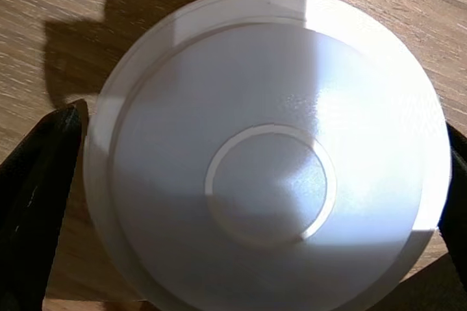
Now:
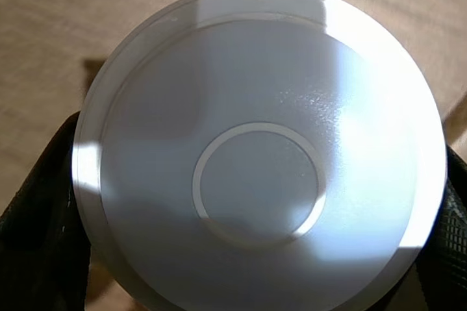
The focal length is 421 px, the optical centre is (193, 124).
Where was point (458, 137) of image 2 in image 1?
out of view
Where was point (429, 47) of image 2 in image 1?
out of view
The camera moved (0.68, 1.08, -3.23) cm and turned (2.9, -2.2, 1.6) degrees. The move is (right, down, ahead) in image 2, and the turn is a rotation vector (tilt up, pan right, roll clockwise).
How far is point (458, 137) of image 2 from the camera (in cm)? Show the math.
Match in image 1: out of view, so can't triangulate
Estimated depth ~ 16.3 cm
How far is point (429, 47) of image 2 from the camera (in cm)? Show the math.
Match in image 1: out of view, so can't triangulate
Estimated depth ~ 16.4 cm
